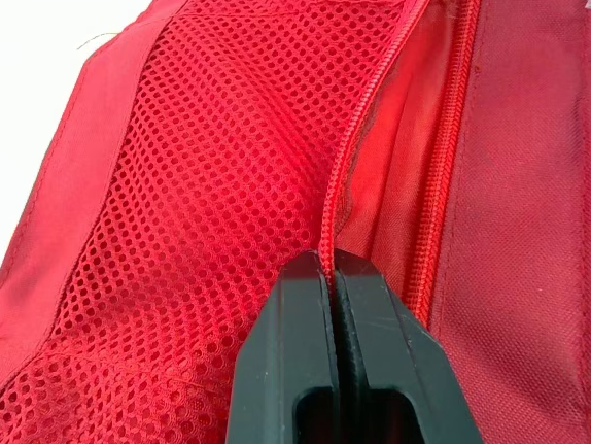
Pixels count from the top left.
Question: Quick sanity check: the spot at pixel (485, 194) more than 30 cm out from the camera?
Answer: No.

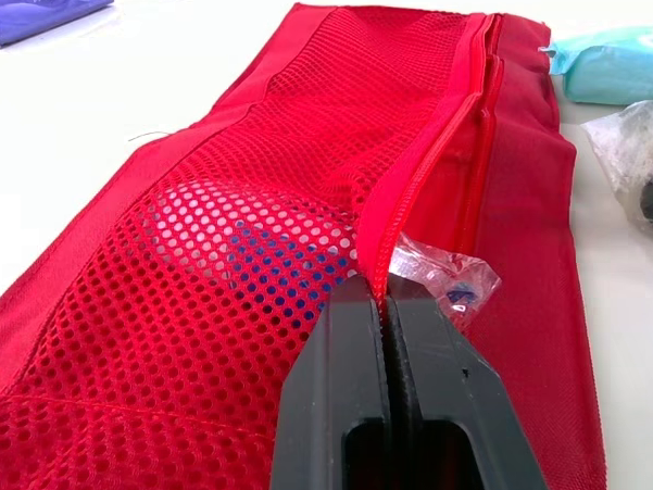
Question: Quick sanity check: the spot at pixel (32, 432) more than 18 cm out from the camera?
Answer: No.

